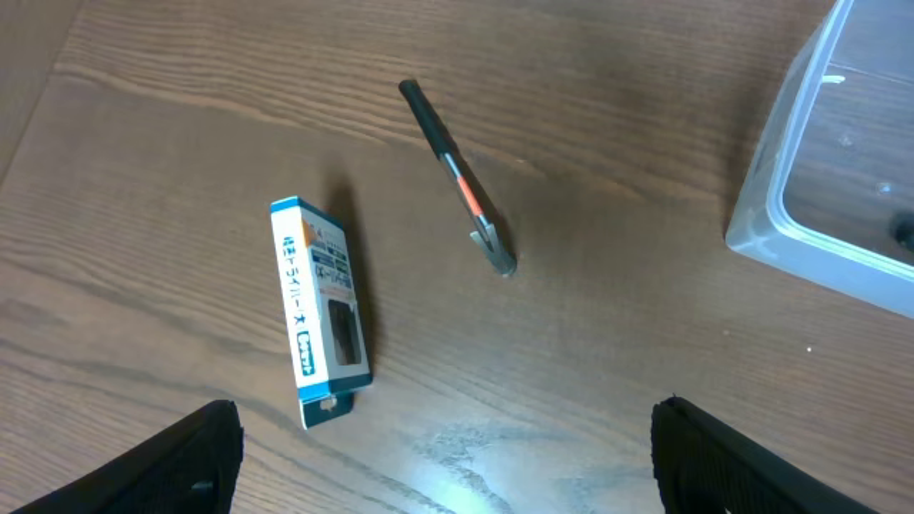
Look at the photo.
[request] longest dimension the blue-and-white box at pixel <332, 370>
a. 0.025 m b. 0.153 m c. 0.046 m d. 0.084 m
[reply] b. 0.153 m
